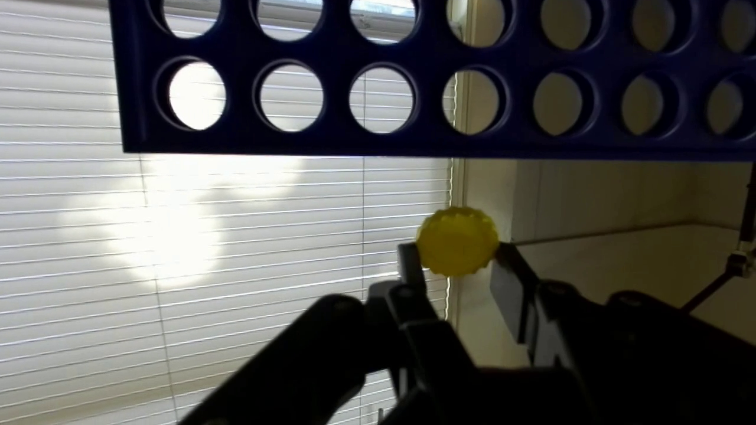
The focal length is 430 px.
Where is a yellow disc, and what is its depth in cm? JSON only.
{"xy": [458, 239], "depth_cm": 17.0}
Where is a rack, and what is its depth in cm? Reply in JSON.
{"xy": [331, 144], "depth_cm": 16.6}
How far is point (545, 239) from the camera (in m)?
0.89
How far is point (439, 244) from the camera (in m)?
0.17
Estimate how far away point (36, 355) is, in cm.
57.0
